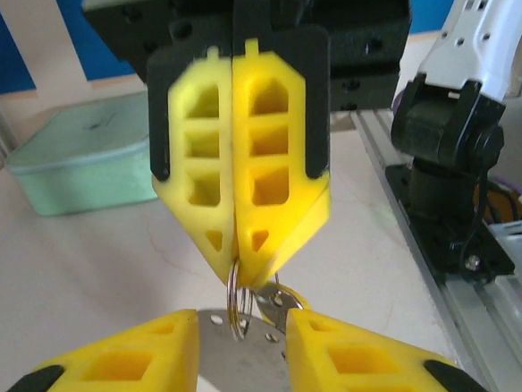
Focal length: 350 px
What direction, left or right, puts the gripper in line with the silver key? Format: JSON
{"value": "right"}

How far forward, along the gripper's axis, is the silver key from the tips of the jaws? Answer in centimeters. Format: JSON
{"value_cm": 1.6}

